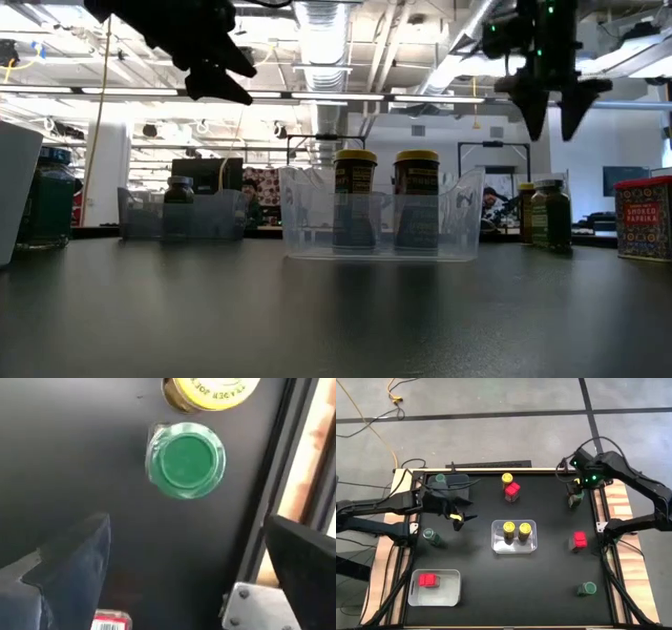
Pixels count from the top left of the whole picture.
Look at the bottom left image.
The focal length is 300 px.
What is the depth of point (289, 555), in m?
0.091
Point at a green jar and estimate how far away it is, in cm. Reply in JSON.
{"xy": [184, 462], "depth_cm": 17.4}
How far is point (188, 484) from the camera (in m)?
0.176
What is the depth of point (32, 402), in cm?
27.0
